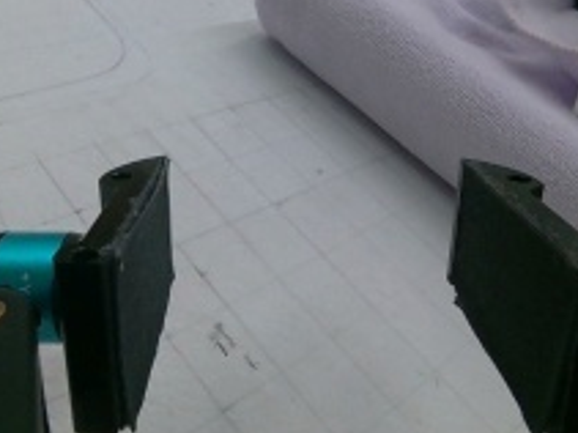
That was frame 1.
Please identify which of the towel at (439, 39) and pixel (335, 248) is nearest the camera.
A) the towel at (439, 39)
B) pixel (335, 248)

B)

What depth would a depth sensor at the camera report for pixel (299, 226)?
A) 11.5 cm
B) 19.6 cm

B)

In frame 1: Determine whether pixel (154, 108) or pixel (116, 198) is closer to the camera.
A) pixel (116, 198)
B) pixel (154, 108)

A)

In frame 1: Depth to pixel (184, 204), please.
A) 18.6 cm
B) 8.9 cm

A)

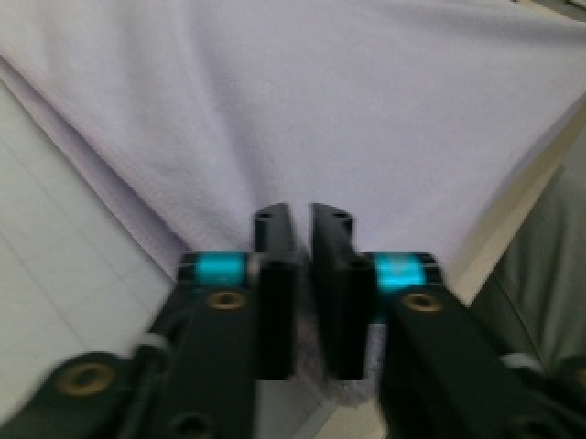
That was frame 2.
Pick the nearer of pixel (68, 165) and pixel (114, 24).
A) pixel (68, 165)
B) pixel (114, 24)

A)

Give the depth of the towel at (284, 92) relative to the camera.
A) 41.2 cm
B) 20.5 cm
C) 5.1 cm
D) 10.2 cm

B)

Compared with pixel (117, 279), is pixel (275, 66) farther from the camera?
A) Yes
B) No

A)

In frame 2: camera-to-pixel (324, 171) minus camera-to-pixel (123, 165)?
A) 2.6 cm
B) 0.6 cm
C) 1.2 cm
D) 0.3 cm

A)

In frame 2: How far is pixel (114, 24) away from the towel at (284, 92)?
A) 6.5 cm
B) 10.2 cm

B)

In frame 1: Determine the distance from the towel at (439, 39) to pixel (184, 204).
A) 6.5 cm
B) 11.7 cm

B)

